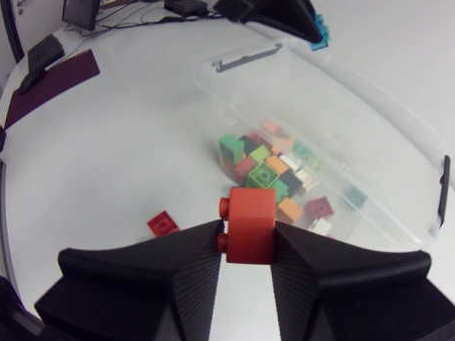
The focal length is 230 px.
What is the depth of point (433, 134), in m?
0.216
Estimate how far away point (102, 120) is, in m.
0.387
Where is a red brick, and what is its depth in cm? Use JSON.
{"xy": [251, 226], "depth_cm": 9.4}
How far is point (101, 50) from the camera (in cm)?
57.4
